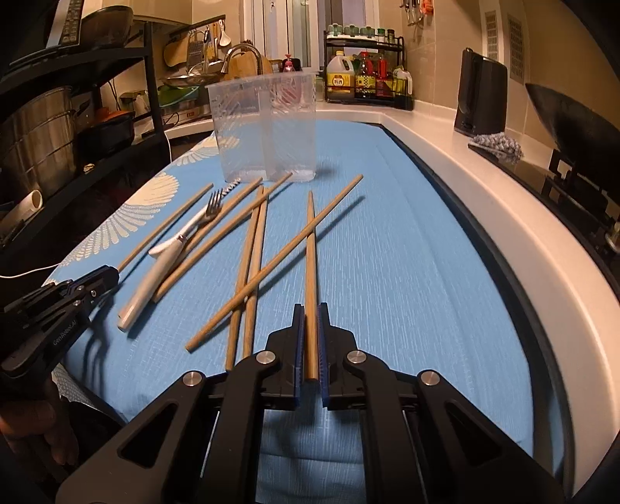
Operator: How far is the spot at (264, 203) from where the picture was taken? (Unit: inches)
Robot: Around 10.6 in
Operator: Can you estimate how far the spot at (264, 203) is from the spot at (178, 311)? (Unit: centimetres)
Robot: Around 16.0 cm
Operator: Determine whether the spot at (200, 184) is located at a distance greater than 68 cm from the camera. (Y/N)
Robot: N
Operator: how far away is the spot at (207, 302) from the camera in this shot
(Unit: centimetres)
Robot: Around 16.2 cm
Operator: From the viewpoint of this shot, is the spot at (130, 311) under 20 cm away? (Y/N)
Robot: Y
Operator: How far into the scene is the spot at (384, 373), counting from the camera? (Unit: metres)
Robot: Around 0.063 m
